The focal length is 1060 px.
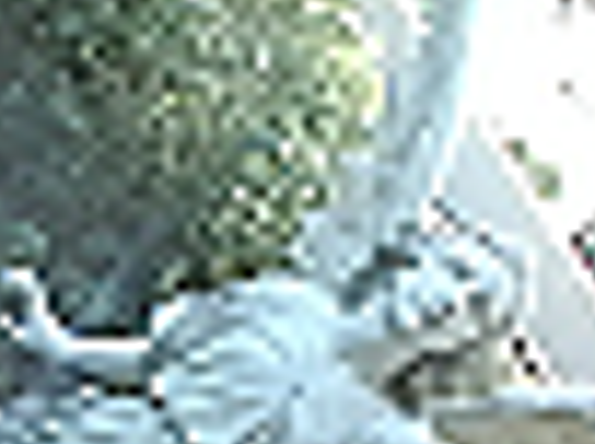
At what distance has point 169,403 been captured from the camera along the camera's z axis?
1126 millimetres

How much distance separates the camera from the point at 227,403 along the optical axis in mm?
1130

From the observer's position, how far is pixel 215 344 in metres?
1.163

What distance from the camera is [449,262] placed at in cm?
134.7

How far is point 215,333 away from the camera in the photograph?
1.175 m

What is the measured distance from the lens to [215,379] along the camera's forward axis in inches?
44.52

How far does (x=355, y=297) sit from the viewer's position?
4.235 feet

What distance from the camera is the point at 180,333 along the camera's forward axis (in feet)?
3.839

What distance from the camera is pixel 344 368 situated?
1.196 meters
